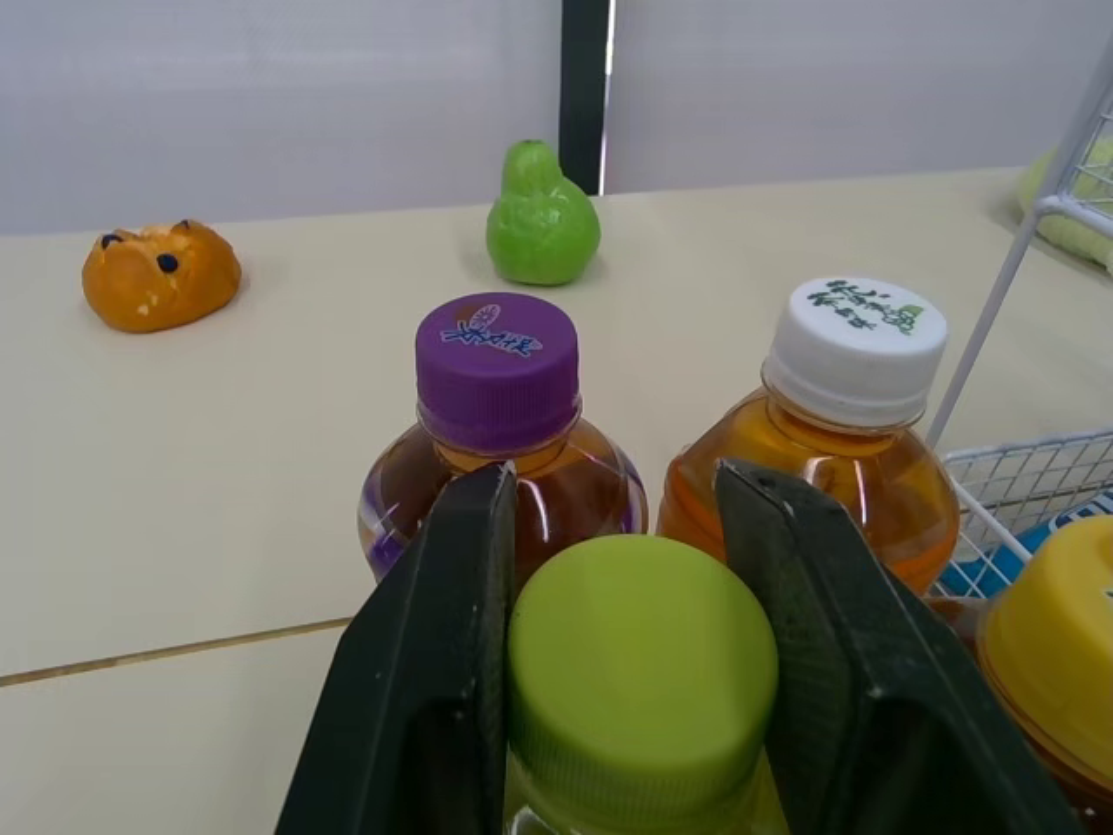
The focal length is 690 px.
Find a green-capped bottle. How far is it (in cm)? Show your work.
Location: (642, 668)
Opposite edges: (512, 684), (776, 684)
Span in the image = 776 - 512 = 264 px
True span: about 2.8 cm
Depth = focal length * true span / span in the image = 690 * 2.8 / 264 = 7.3 cm
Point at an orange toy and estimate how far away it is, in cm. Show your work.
Location: (162, 277)
Opposite edges: (153, 226), (169, 329)
Span in the image = sqrt((169 - 153)^2 + (329 - 226)^2) = 104 px
True span: about 6.4 cm
Depth = focal length * true span / span in the image = 690 * 6.4 / 104 = 42.5 cm
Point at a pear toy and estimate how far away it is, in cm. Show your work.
Location: (541, 225)
Opposite edges: (527, 284), (561, 171)
Span in the image = sqrt((561 - 527)^2 + (284 - 171)^2) = 118 px
True span: about 7.3 cm
Depth = focal length * true span / span in the image = 690 * 7.3 / 118 = 42.7 cm
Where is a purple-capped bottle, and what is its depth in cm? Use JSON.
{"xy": [496, 373], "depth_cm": 11.2}
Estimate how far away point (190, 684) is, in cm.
22.7
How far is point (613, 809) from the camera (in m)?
0.07
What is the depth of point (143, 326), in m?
0.39
